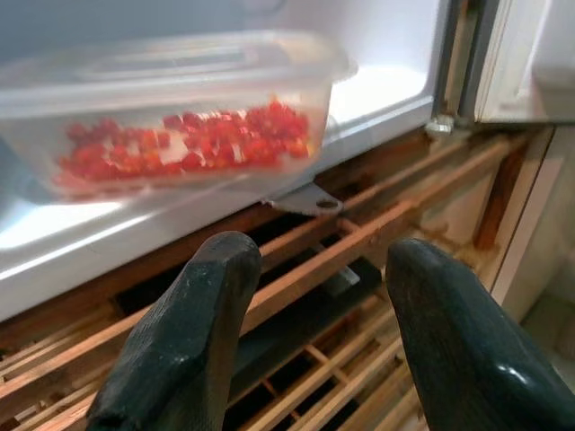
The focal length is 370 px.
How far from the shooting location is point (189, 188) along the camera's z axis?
0.216 metres

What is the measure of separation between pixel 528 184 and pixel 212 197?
1.271ft

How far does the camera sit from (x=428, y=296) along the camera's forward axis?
7.7 cm

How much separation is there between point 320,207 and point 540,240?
411 millimetres

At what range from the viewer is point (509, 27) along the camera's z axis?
10.50 inches

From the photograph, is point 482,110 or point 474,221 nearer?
point 482,110

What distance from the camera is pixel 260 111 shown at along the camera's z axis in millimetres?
217

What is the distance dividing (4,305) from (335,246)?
0.172 meters

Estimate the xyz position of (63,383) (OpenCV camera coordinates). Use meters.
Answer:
(-0.101, 0.074, 0.160)

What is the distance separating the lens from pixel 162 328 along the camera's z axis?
0.197 ft

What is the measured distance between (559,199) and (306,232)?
0.393 m

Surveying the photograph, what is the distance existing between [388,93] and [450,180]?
0.099 m

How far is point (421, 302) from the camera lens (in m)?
0.080

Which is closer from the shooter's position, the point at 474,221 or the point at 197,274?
the point at 197,274

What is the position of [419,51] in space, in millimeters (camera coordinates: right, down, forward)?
(111, -143, 316)

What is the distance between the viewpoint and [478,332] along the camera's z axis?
0.197 ft

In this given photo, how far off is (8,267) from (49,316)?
0.105 feet

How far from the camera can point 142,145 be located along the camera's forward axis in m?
0.196

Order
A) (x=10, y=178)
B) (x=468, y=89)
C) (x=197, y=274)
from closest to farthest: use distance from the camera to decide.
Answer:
(x=197, y=274) < (x=10, y=178) < (x=468, y=89)

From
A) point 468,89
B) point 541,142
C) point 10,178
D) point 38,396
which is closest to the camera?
point 38,396

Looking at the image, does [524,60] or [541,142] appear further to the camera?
[541,142]

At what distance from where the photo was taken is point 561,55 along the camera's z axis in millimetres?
251

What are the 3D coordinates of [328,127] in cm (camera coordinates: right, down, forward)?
(2.9, -6.8, 28.0)
